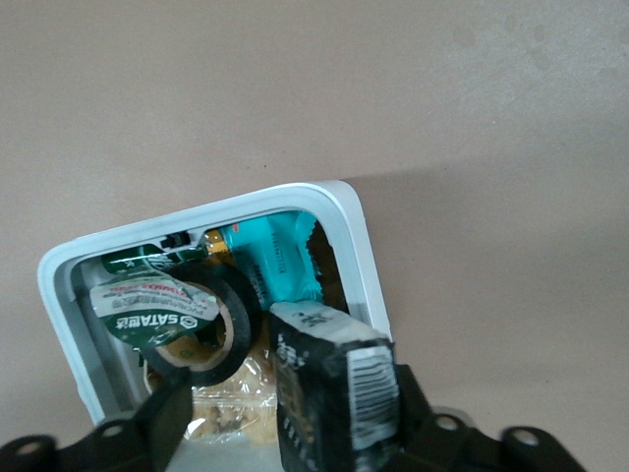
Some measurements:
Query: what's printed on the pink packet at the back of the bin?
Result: That packet is teal, not pink, and its small dark print isn't readable.
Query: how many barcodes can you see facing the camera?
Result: just one
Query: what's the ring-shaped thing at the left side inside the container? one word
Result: tape
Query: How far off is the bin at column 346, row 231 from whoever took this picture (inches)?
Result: 5.8
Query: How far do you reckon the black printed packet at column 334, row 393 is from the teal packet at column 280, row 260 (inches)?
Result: 2.6
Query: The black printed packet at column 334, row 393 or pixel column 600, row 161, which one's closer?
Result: black printed packet at column 334, row 393
